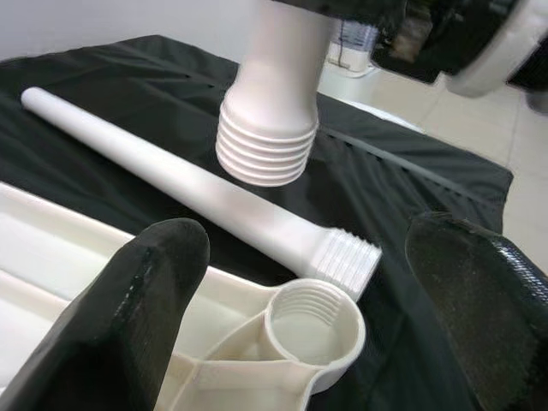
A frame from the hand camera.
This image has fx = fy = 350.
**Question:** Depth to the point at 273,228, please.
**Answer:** About 22.2 cm

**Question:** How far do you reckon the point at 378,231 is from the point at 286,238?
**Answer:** About 10.8 cm

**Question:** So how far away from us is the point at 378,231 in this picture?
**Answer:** About 29.1 cm

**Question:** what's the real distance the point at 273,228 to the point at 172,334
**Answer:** About 14.7 cm

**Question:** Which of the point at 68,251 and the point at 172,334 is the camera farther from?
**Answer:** The point at 68,251

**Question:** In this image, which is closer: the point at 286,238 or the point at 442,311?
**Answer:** The point at 442,311

